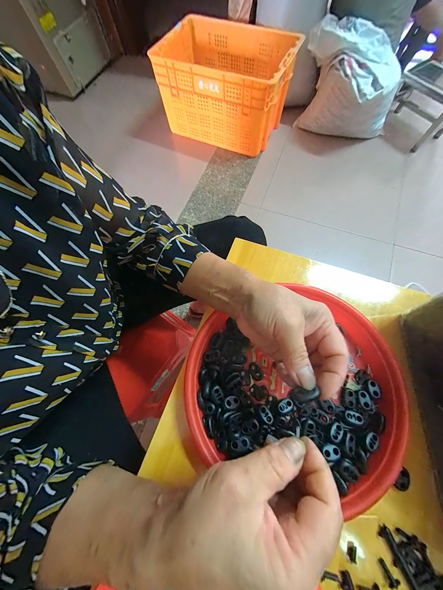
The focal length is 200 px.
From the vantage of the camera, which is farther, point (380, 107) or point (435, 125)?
point (435, 125)

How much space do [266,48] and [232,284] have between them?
141.6 cm

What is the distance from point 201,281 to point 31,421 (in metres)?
0.216

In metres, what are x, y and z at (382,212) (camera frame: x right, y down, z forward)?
(1.152, -0.591, 1.435)

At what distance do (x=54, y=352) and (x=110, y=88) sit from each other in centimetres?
195.2

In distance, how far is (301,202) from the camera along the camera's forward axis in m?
1.808

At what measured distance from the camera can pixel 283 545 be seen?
0.344 feet

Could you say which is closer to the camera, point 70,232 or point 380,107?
point 70,232

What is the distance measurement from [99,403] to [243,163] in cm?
121.3

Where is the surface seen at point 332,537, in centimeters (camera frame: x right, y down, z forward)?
(5.9, 13.0, 10.7)

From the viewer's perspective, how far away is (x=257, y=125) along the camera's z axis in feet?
3.062

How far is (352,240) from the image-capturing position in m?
0.967

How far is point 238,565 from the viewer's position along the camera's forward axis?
0.323 ft

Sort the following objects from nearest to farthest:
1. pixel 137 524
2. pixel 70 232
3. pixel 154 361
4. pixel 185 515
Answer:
pixel 185 515 < pixel 137 524 < pixel 70 232 < pixel 154 361

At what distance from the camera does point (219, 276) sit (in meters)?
0.222

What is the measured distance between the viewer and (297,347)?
163mm

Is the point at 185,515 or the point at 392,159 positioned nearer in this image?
the point at 185,515

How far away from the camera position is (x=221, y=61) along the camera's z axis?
3.511 ft

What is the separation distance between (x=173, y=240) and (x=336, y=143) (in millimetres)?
1556

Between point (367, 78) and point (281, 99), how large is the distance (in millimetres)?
369

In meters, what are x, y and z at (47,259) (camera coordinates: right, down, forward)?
(-0.150, -0.031, 0.173)

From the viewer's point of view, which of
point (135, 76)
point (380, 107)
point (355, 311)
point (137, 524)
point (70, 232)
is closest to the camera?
point (137, 524)

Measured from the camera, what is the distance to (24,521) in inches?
6.89
